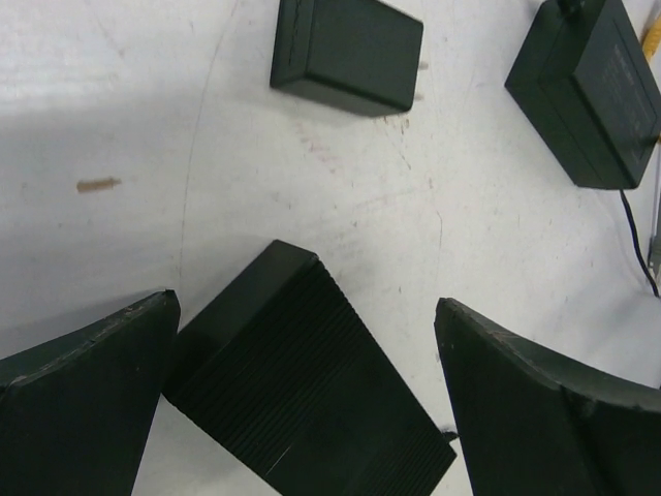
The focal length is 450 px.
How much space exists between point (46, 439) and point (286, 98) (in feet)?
0.429

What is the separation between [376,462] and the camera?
185 millimetres

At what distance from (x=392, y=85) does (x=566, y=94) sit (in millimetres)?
113

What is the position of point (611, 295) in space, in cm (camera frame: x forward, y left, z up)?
(35.5, -22.2, -3.7)

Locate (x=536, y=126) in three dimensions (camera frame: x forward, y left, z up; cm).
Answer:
(25.7, -11.7, 6.9)

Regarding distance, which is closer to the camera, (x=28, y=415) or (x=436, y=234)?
(x=28, y=415)

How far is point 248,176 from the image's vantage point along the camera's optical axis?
162 millimetres

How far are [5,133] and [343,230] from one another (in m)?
0.121

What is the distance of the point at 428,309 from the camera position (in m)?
0.231

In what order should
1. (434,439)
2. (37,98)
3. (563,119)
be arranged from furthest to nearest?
(563,119)
(434,439)
(37,98)

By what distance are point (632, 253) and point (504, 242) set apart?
18.0cm

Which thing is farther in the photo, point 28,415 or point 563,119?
point 563,119

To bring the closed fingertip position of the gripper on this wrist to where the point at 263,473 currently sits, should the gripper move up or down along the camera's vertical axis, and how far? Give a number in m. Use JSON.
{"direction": "down", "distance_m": 0.059}

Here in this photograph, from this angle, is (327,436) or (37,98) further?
(327,436)

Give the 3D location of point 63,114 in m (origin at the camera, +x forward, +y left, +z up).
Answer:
(0.126, 0.077, 0.038)

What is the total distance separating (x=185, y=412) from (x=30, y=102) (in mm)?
99

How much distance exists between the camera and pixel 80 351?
92mm

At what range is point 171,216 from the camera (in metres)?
0.148

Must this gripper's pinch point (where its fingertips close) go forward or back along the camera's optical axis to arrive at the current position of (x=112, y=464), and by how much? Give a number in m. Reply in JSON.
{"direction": "back", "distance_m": 0.045}

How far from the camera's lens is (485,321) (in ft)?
0.389

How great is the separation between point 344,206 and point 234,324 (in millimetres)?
73

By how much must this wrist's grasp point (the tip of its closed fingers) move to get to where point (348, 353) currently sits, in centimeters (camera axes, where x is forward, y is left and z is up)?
(1.7, -1.5, -2.1)

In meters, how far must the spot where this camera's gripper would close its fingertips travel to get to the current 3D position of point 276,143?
0.062

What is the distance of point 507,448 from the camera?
9.1 centimetres

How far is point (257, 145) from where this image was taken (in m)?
0.163

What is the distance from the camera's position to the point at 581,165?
27.1cm

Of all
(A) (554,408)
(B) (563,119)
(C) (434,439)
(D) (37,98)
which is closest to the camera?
(A) (554,408)
